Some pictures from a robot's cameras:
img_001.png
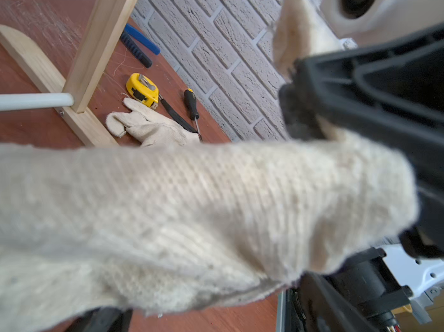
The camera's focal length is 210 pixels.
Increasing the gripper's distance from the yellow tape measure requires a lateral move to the right.
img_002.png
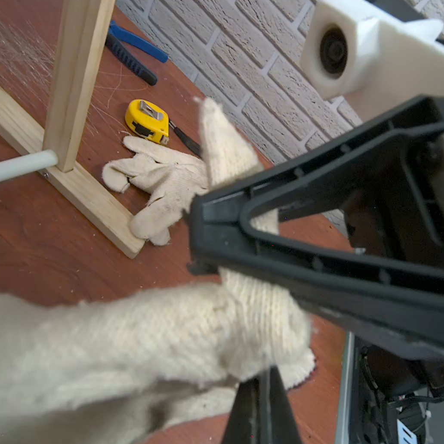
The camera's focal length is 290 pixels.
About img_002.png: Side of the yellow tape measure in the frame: left.
